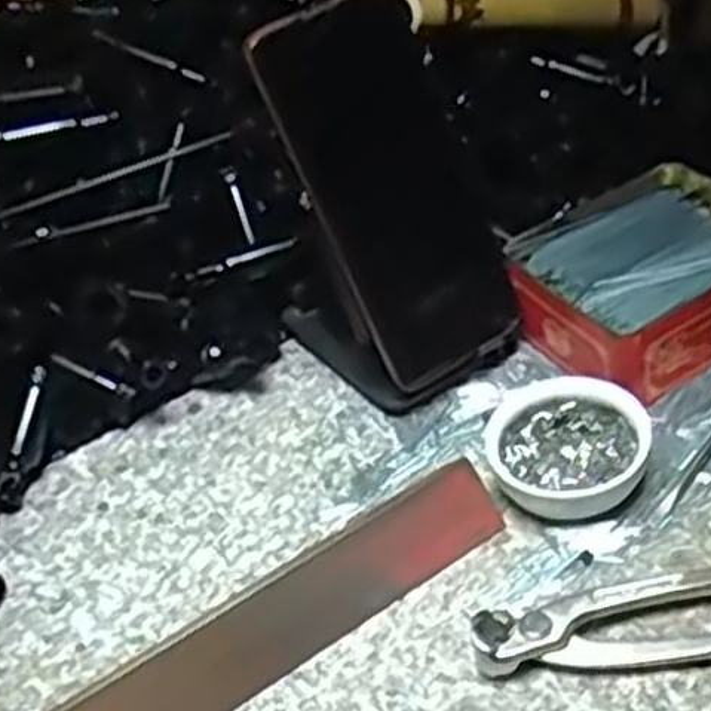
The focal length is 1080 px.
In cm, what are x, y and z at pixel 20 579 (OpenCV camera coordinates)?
(-14.9, 10.2, 50.6)

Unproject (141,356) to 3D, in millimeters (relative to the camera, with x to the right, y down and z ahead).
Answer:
(-102, 3, 558)

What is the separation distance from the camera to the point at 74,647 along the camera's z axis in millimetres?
470

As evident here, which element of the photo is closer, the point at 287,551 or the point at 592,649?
the point at 592,649

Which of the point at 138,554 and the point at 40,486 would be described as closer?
the point at 138,554

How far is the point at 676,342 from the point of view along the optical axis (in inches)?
19.90

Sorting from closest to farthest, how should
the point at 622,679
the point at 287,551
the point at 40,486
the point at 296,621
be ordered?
the point at 622,679, the point at 296,621, the point at 287,551, the point at 40,486

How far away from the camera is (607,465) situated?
0.470 m

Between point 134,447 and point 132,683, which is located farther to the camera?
point 134,447

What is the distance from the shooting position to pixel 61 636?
476 mm

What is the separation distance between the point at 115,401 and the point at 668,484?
0.280 metres

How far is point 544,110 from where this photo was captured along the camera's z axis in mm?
727

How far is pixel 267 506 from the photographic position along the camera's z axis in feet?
1.683

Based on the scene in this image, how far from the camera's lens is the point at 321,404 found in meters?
0.562

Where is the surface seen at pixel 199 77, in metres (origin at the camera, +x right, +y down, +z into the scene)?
(-0.081, -0.148, 0.647)

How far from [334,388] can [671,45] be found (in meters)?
0.406

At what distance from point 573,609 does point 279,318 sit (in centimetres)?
26.3

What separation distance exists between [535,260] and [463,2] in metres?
0.220

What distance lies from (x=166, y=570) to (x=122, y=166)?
0.749 ft

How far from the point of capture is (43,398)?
0.559m

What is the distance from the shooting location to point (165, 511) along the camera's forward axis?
0.523 m

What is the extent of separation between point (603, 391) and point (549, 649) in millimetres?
136

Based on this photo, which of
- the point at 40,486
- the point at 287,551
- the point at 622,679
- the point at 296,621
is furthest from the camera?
the point at 40,486
